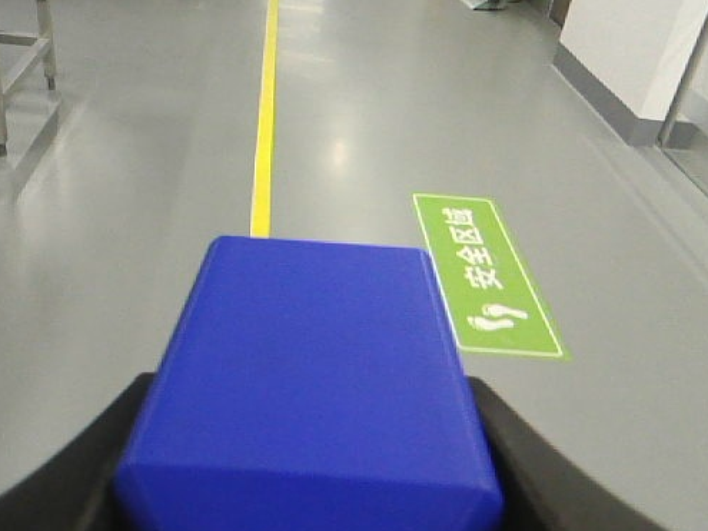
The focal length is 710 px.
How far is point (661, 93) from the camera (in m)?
2.728
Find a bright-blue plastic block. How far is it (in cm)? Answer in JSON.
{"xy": [305, 473], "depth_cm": 8.4}
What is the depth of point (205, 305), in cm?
12.3
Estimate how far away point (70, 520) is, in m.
0.075
